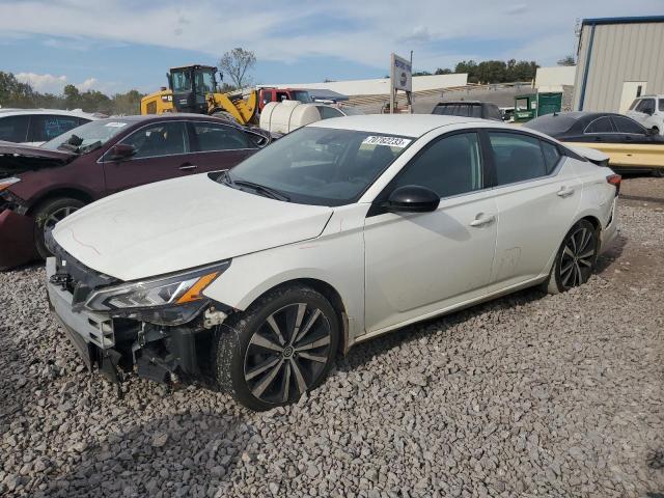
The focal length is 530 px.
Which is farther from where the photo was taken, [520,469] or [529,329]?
[529,329]

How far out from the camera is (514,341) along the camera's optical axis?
13.3ft

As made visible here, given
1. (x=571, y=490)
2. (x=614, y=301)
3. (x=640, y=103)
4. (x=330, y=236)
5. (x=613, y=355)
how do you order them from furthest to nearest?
(x=640, y=103), (x=614, y=301), (x=613, y=355), (x=330, y=236), (x=571, y=490)

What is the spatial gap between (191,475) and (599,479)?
2.03m

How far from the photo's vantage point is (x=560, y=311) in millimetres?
4570

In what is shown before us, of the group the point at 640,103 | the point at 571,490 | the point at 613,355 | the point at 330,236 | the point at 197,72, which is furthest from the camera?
the point at 197,72

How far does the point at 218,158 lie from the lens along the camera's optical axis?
7.06 m

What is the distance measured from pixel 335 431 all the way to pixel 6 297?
3.46m

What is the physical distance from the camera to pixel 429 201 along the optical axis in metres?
3.31

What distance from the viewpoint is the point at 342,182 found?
141 inches

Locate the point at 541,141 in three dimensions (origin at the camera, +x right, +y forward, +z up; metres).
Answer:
(1.84, 4.69, 0.94)

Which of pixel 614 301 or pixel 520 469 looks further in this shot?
pixel 614 301

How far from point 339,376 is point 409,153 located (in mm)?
1549

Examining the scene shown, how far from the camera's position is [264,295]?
292cm

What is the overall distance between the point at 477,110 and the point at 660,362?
38.8 feet

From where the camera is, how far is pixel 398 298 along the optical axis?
353cm

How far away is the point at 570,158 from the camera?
4.87m

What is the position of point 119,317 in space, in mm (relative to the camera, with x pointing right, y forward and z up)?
(-1100, 2768, -358)

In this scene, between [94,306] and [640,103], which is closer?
[94,306]

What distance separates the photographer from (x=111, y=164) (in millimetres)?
6156

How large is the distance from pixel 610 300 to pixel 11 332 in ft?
16.4

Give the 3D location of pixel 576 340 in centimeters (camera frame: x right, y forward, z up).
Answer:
(188, 410, -70)

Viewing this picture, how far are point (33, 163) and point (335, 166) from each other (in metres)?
3.70
